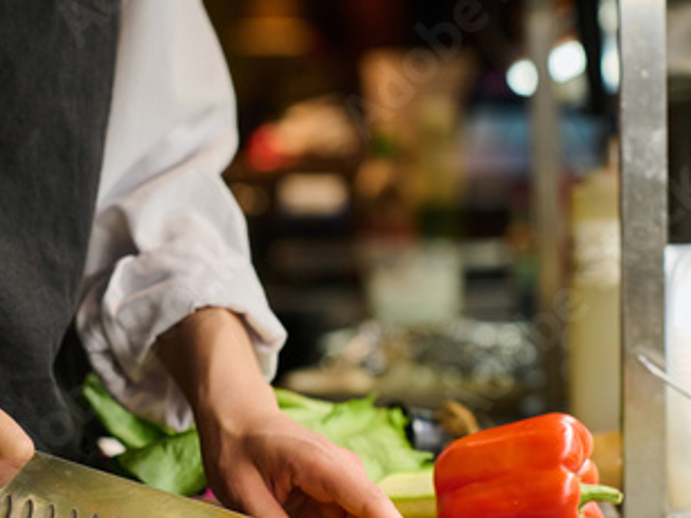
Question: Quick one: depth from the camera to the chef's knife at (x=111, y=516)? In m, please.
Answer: Its depth is about 0.993 meters.

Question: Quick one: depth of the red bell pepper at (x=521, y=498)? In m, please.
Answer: Its depth is about 1.063 meters.

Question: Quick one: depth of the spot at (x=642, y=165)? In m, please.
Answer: Its depth is about 1.147 meters.

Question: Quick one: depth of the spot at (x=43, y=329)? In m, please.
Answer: Its depth is about 1.085 meters.

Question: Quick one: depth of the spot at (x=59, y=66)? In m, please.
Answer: Its depth is about 1.103 meters.

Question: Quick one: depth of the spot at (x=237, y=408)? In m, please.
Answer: Its depth is about 1.086 meters.

